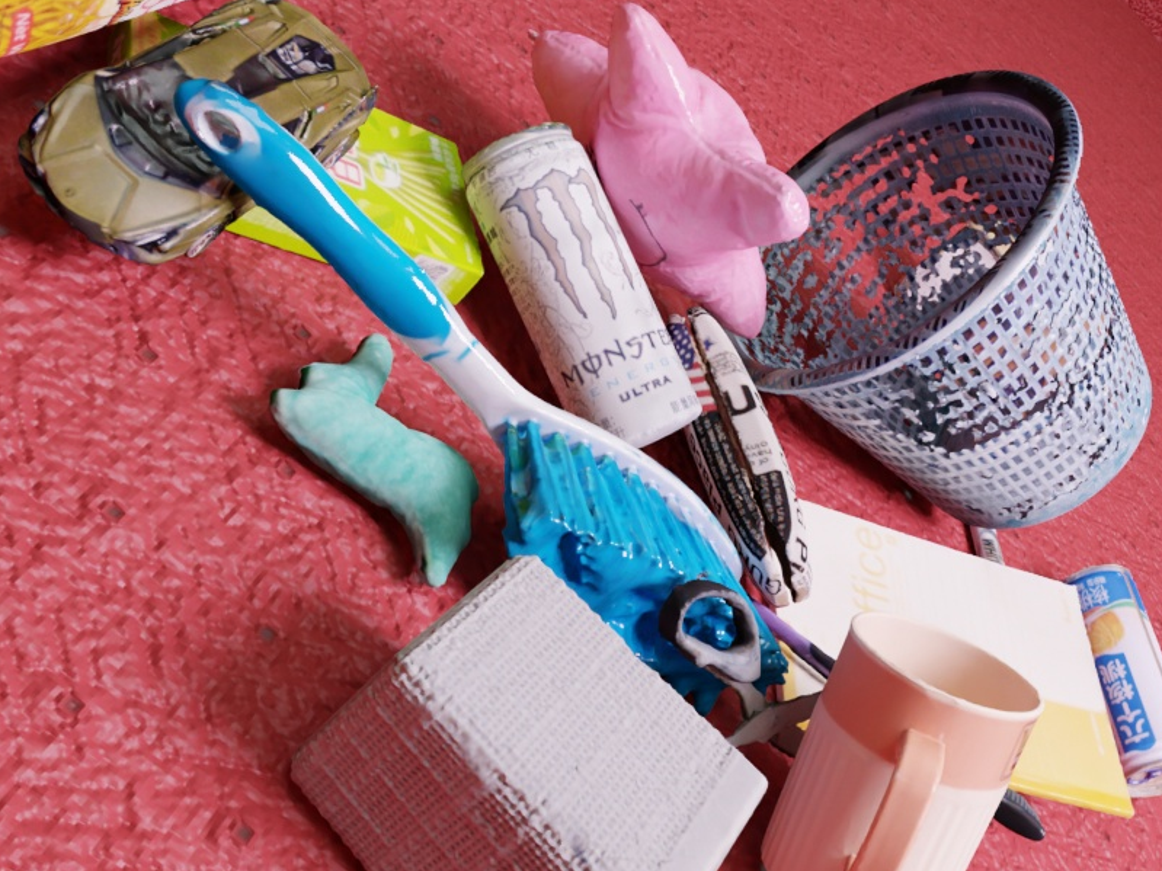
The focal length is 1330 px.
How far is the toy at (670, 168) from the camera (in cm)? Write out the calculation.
Edge pixels: (539, 35), (759, 329)
Physical size across the view ≈ 18.1 cm
Apparent size = √((759 - 539)² + (329 - 35)²) = 367 px
Depth = focal length · physical size / apparent size = 1330 · 18.1 / 367 = 65.6 cm
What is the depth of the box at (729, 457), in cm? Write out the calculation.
Edge pixels: (685, 314), (794, 603)
Physical size across the view ≈ 15.0 cm
Apparent size = √((794 - 685)² + (603 - 314)²) = 309 px
Depth = focal length · physical size / apparent size = 1330 · 15.0 / 309 = 64.6 cm
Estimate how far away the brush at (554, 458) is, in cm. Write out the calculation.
Edge pixels: (180, 120), (787, 663)
Physical size across the view ≈ 30.9 cm
Apparent size = √((787 - 180)² + (663 - 120)²) = 814 px
Depth = focal length · physical size / apparent size = 1330 · 30.9 / 814 = 50.5 cm
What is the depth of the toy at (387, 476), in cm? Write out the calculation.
Edge pixels: (304, 366), (457, 559)
Physical size across the view ≈ 9.5 cm
Apparent size = √((457 - 304)² + (559 - 366)²) = 246 px
Depth = focal length · physical size / apparent size = 1330 · 9.5 / 246 = 51.4 cm
